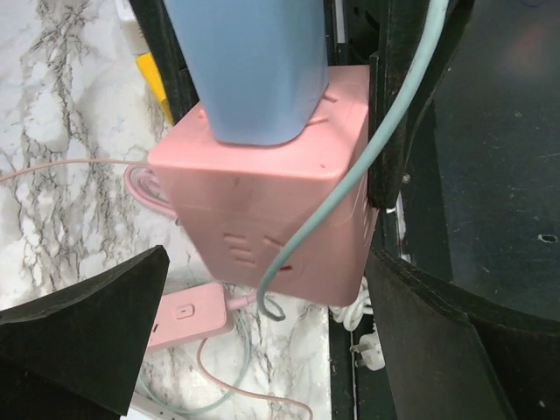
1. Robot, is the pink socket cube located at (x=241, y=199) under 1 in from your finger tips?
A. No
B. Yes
A
